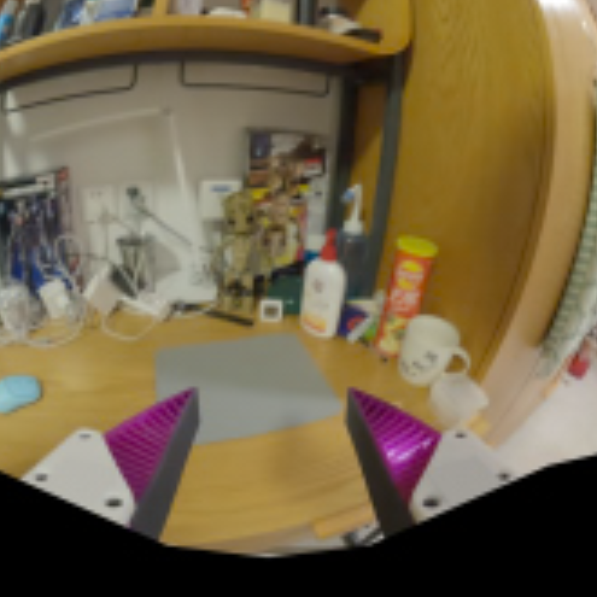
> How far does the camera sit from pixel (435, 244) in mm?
516 millimeters.
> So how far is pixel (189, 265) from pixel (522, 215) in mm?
711 millimeters.
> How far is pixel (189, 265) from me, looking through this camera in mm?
750 millimeters.
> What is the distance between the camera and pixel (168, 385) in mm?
450 millimeters.
